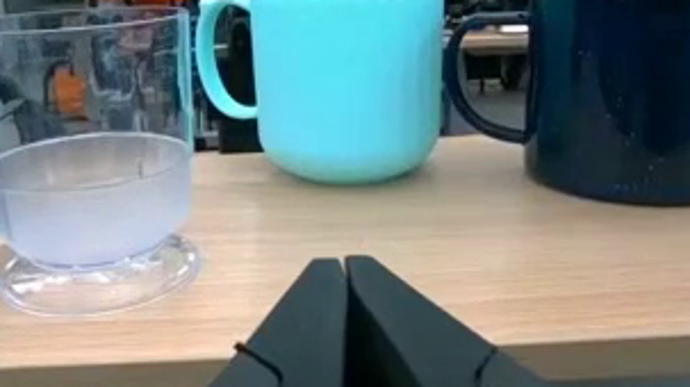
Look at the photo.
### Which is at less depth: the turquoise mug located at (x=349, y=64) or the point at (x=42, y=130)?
The point at (x=42, y=130)

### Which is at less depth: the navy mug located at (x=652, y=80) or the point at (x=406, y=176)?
The navy mug located at (x=652, y=80)

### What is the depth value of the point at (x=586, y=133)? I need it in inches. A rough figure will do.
Around 12 inches

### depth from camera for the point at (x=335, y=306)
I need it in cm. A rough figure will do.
Around 9 centimeters

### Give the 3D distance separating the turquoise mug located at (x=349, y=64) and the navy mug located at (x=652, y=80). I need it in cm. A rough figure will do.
Around 12 centimeters

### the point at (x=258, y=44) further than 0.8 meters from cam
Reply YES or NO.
NO

